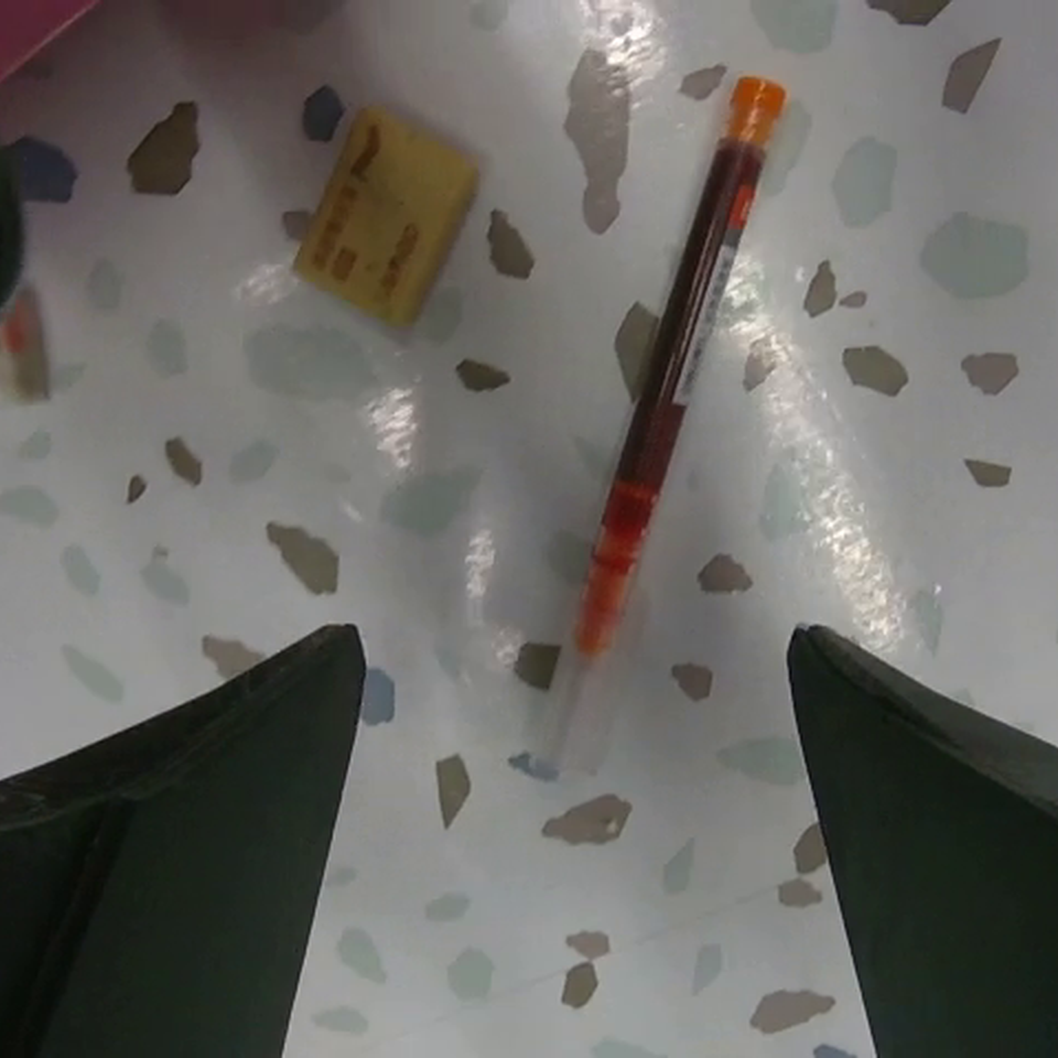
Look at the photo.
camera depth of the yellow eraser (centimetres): 15
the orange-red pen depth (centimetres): 17
